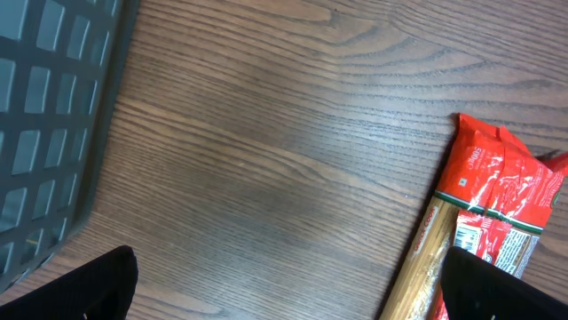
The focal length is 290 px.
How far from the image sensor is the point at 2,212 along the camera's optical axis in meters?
0.155

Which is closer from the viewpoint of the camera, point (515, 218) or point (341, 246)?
point (515, 218)

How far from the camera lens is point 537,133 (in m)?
0.238

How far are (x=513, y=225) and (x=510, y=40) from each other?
0.486 feet

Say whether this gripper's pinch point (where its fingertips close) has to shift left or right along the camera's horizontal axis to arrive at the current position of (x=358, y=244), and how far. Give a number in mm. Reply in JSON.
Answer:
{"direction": "right", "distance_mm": 65}

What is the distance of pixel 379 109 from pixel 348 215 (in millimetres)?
95

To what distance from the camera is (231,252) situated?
262 millimetres

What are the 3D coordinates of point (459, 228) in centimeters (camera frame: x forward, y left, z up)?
(20.9, -12.7, -5.0)

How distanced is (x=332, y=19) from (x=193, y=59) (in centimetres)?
12.3

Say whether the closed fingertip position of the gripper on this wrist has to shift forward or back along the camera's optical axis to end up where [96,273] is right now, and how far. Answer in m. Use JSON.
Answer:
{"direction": "back", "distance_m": 0.022}

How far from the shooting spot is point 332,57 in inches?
9.49

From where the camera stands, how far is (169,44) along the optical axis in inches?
9.73

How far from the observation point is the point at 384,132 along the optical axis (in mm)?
245

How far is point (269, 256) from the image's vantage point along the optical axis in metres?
0.260

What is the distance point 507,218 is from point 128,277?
24.3 centimetres

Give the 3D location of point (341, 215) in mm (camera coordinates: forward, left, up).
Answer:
(253, -49, -48)

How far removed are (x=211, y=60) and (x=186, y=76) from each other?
0.026m

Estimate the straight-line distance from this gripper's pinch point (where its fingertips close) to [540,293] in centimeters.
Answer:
6.6

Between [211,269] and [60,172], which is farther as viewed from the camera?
[211,269]

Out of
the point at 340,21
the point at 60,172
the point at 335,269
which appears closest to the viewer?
the point at 60,172

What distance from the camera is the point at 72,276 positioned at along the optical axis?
70 millimetres

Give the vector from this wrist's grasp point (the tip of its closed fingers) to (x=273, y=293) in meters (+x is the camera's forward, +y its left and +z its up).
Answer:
(0.168, 0.010, -0.088)

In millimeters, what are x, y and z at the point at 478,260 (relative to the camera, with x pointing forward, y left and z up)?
(80, -54, -28)

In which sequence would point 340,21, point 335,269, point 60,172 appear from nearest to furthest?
point 60,172 → point 340,21 → point 335,269

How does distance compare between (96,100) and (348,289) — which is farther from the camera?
(348,289)

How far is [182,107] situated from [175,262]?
142 mm

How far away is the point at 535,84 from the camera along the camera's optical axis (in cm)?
23.4
